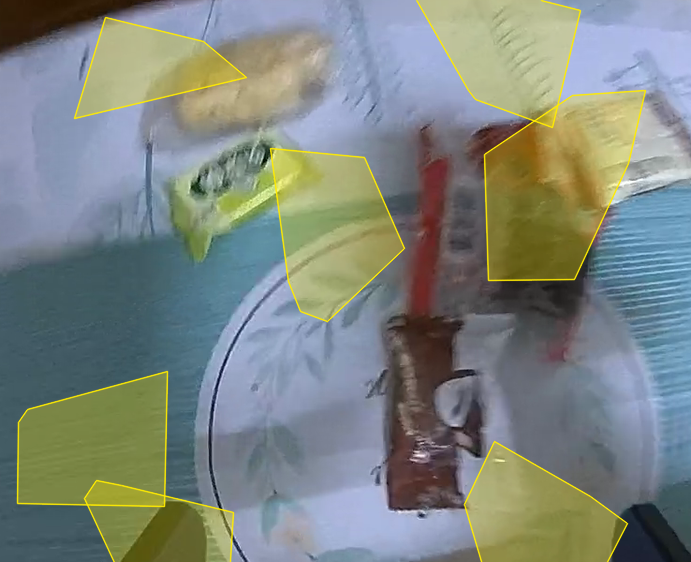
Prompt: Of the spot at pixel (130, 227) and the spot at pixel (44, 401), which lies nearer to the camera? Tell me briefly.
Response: The spot at pixel (44, 401), I think.

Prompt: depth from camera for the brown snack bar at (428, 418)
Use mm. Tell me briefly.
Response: The brown snack bar at (428, 418) sits about 220 millimeters away.

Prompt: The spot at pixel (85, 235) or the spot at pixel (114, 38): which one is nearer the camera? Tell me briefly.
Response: The spot at pixel (85, 235) is closest.

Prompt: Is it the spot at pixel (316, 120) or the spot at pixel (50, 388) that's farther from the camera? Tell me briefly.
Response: The spot at pixel (316, 120) sits farther back.

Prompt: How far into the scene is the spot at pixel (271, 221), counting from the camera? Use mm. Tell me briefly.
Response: Roughly 280 millimeters.

